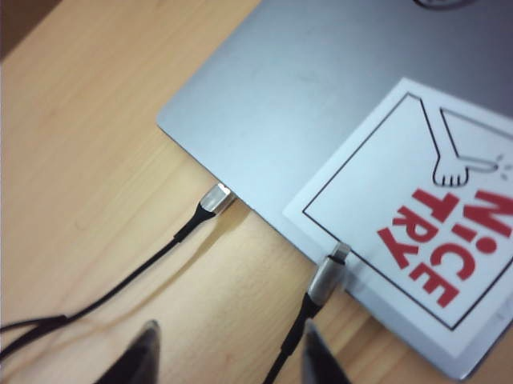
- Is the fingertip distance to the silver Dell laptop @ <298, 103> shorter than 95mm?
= no
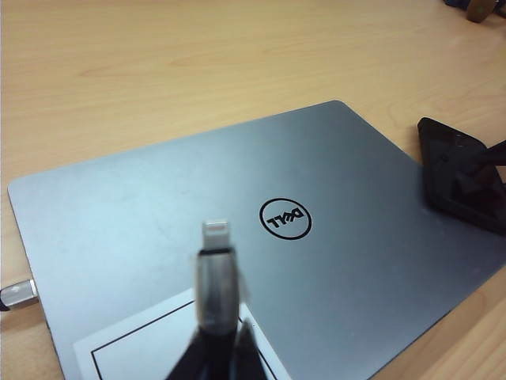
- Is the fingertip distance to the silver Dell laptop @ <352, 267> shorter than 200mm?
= yes
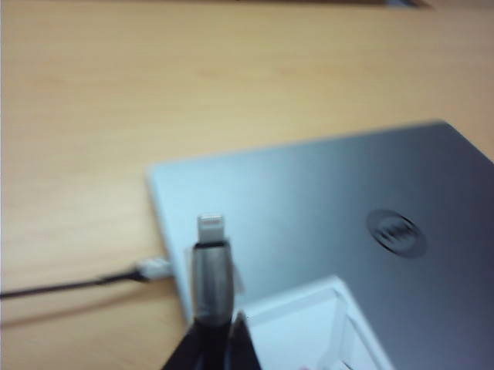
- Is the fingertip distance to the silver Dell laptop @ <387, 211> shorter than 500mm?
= yes
